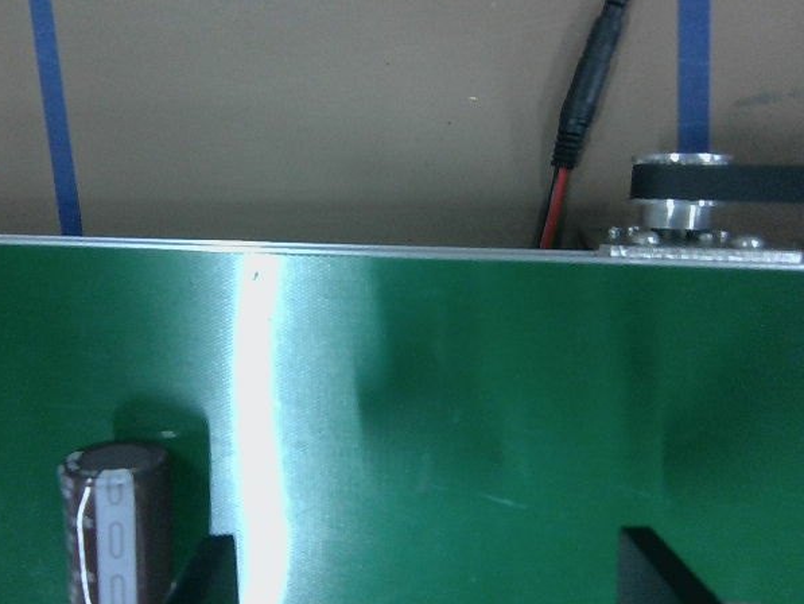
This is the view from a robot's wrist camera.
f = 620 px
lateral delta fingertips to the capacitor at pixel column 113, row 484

Seen from the wrist camera, the capacitor at pixel column 113, row 484 is offset from the fingertips by 8.4 cm left.

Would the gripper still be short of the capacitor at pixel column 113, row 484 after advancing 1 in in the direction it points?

nope

